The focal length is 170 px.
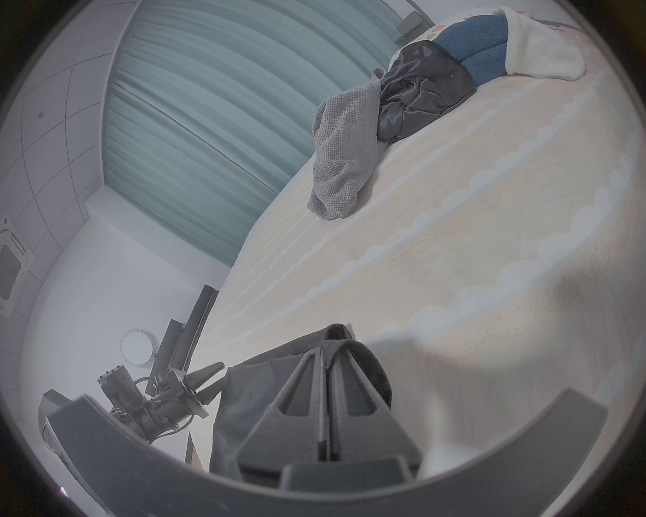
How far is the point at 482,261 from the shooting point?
80mm

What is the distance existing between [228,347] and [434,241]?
1.474 feet

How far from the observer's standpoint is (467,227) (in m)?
0.10

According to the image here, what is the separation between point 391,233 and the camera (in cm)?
15.3

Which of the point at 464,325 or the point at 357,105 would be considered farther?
the point at 357,105

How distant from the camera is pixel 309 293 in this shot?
20.9 cm

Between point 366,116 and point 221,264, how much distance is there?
9.181 ft

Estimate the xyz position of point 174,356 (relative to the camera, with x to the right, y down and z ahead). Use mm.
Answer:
(-1793, 1179, 1528)

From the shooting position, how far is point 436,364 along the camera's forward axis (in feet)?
0.25

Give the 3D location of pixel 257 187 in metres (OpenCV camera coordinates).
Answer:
(-0.613, -0.670, 1.529)

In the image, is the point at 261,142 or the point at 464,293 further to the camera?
the point at 261,142

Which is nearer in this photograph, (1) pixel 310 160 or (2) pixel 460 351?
(2) pixel 460 351

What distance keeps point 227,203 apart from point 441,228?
199.9 cm

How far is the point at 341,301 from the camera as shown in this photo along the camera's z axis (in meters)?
0.16

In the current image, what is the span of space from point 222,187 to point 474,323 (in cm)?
197.9

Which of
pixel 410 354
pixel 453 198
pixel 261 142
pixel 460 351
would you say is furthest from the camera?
pixel 261 142

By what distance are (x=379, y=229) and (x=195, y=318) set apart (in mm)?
2582

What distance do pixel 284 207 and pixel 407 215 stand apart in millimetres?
607

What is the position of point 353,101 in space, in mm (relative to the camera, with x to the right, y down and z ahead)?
(46, -232, 202)

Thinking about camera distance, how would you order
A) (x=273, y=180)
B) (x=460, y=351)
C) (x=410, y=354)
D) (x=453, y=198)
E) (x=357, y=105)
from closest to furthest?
(x=460, y=351)
(x=410, y=354)
(x=453, y=198)
(x=357, y=105)
(x=273, y=180)

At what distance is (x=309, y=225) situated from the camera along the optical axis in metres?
0.33

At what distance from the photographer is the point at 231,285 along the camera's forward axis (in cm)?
77.5

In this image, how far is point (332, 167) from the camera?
0.685ft
